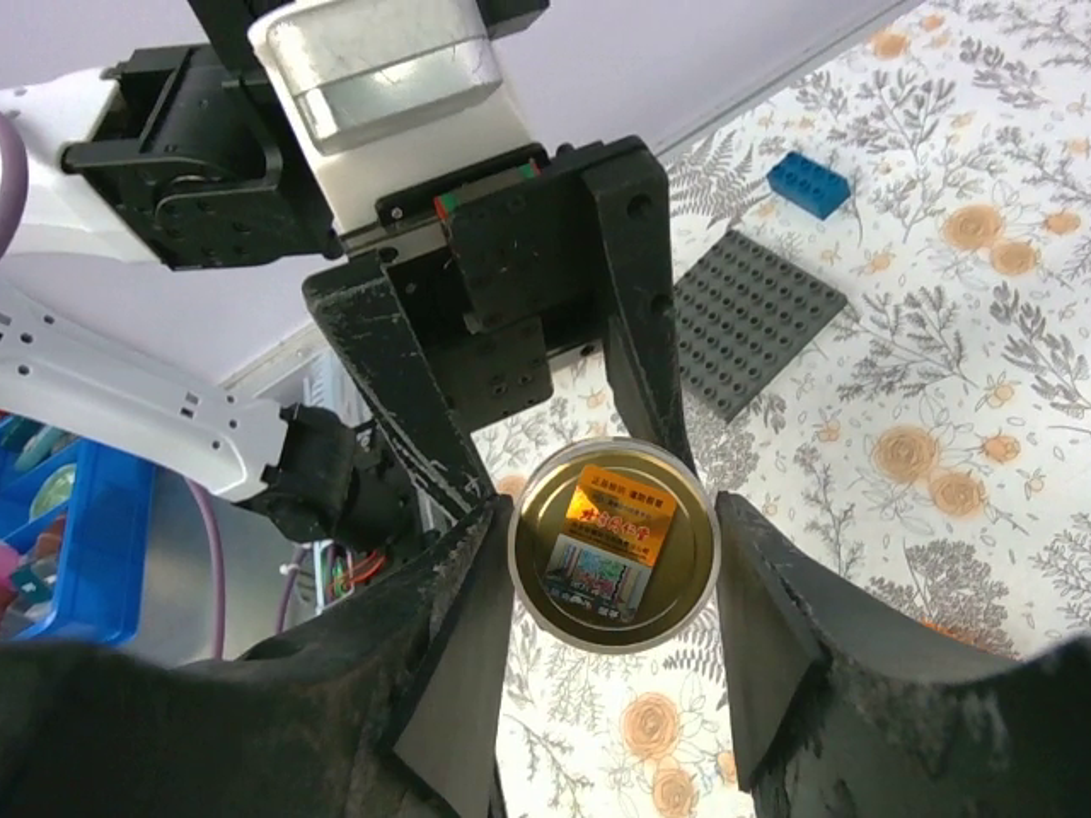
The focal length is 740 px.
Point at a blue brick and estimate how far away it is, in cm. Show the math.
Location: (805, 183)
Opposite edges: (776, 167), (843, 204)
Size in pixels = √((843 - 776)² + (204 - 167)²) = 77 px
True size ≈ 6.4 cm
Distance from the camera = focal length · true size / size in pixels = 740 · 6.4 / 77 = 61.5 cm
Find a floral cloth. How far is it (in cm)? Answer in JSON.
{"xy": [1035, 447], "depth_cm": 44.1}
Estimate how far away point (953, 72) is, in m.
0.600
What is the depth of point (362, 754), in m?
0.061
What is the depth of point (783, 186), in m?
0.605
